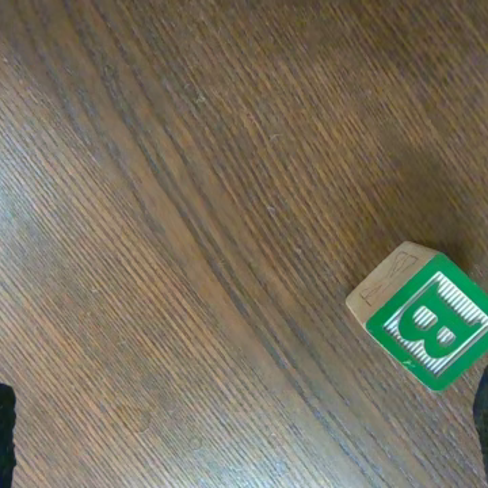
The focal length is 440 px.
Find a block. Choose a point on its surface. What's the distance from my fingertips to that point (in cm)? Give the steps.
Where the fingertips would meet: at (228, 401), depth: about 9.5 cm
Block: at (422, 307), depth: about 15.7 cm
Ahead = object depth - fingertip depth = 15.7 - 9.5 = 6.2 cm
Right of the fingertips: about 6.9 cm
Down from the fingertips: about -1.2 cm
Distance = sqrt(ahead^2 + right^2 + down^2) = sqrt(6.2^2 + 6.9^2 + (-1.2)^2) = 9.4 cm
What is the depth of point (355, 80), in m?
0.17
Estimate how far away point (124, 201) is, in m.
0.19
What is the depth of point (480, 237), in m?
0.18
